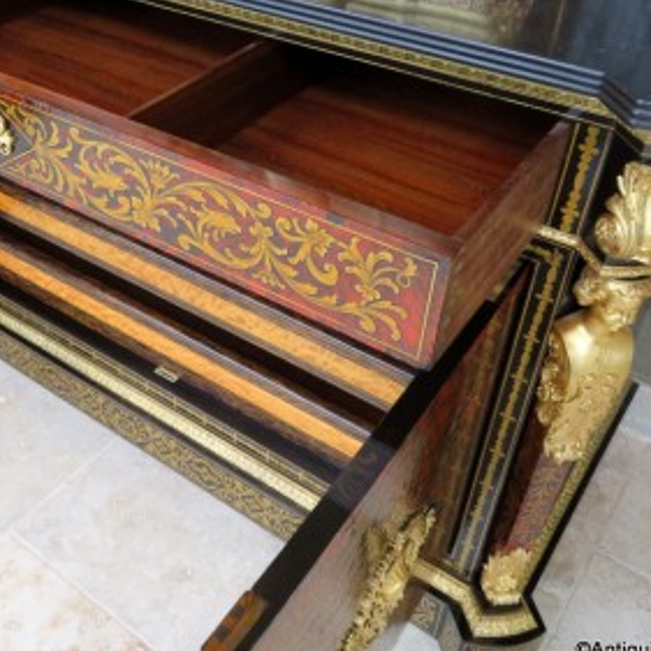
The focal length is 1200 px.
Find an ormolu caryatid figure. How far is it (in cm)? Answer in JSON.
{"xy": [589, 362], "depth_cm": 149.7}
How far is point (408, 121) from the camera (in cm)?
168.2
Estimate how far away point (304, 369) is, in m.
1.845
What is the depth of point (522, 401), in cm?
164.5
